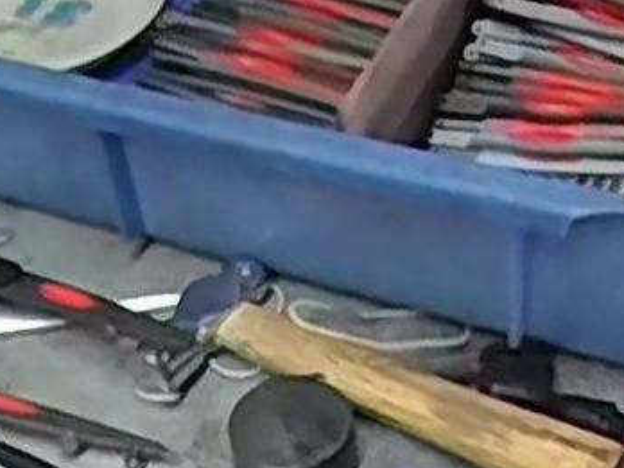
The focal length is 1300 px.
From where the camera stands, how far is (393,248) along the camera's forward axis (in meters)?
0.430

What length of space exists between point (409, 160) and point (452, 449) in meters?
0.090

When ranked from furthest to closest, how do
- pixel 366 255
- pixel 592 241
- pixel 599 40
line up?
pixel 599 40 > pixel 366 255 > pixel 592 241

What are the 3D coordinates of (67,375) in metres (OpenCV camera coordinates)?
(-0.086, 0.049, 0.455)

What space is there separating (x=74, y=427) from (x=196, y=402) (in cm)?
4.1

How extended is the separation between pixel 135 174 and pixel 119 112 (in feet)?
0.131

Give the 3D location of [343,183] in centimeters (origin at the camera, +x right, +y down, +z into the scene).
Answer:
(1.0, -1.6, 40.9)

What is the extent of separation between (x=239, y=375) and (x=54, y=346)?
0.072 m

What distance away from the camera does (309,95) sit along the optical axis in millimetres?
520

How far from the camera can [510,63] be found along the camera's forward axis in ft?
1.709

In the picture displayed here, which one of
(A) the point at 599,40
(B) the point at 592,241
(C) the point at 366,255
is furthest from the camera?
(A) the point at 599,40

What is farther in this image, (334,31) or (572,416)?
(334,31)

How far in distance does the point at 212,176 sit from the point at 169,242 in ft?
0.176

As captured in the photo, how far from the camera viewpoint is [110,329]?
43.5 centimetres

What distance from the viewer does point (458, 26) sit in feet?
1.682

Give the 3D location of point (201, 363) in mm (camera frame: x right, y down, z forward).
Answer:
(-38, 44, 446)

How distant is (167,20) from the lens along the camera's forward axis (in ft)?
1.868

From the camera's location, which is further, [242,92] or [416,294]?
[242,92]

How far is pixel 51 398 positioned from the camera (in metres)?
0.446

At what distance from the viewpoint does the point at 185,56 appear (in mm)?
542

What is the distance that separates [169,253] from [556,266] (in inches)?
6.29

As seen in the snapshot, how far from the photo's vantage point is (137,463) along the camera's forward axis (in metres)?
0.419

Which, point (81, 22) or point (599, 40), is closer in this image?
point (599, 40)
